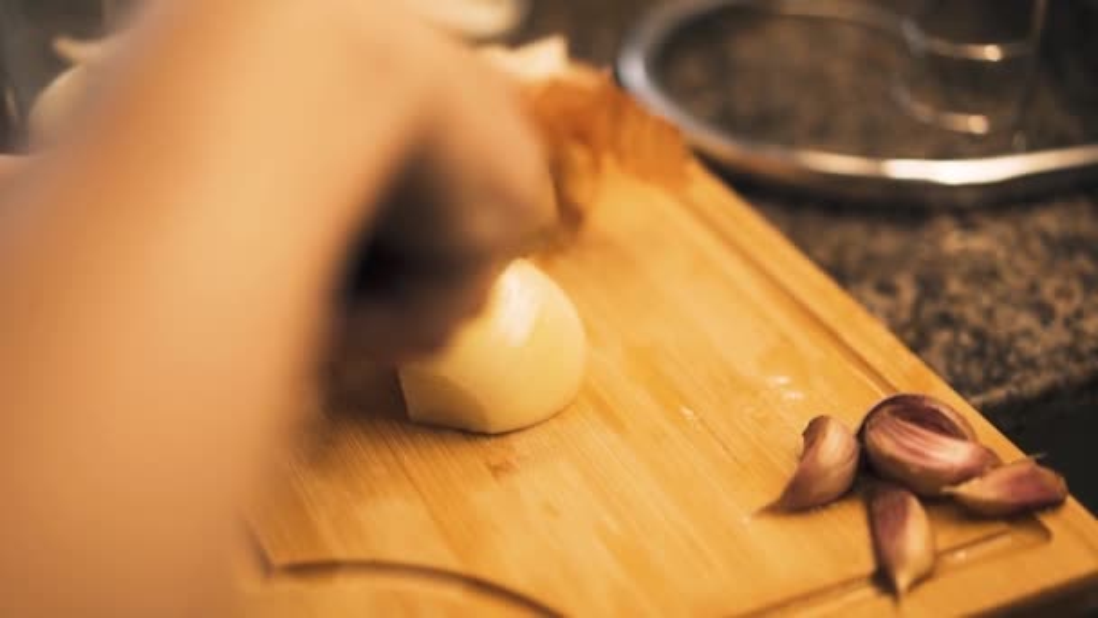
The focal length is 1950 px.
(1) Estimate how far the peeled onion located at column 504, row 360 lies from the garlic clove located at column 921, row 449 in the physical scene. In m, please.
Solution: 0.114
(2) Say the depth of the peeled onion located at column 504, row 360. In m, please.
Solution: 0.533
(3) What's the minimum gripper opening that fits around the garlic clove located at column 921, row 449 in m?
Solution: 0.022
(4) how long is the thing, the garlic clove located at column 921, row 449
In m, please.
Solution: 0.036
